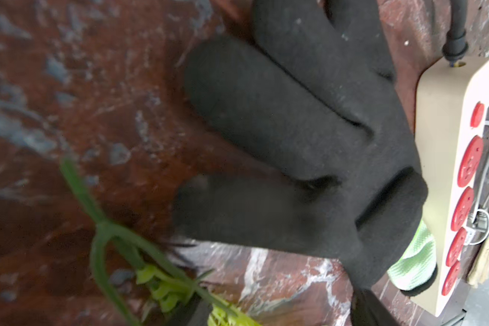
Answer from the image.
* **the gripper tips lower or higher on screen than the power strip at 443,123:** Lower.
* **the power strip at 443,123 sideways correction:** Right 10.5cm.
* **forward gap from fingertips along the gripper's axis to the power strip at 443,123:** 9.1cm.
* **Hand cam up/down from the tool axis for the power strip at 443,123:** Up.
